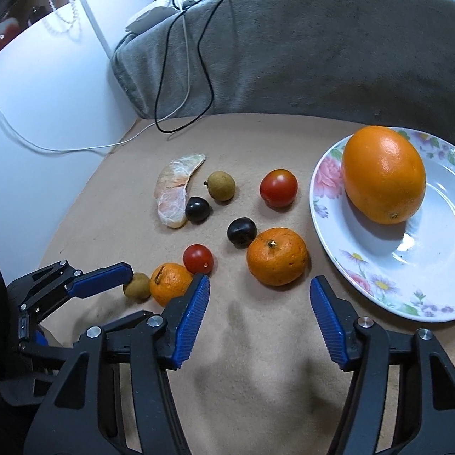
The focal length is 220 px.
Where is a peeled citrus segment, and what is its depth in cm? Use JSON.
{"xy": [170, 192], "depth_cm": 21.3}
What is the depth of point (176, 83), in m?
0.294
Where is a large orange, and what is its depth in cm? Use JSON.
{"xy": [383, 170], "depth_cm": 11.4}
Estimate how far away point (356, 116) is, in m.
0.225
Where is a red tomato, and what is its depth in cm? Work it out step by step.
Pixel: (278, 186)
Edges: (259, 188), (297, 188)
Size in pixels = 297 − 259 = 38 px
Physical size ≈ 3.1 cm
Depth = focal length × physical size ÷ size in pixels = 220 × 3.1 ÷ 38 = 17.9 cm
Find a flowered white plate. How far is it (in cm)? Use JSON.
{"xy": [436, 266], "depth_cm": 11.6}
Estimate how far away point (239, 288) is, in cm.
15.6
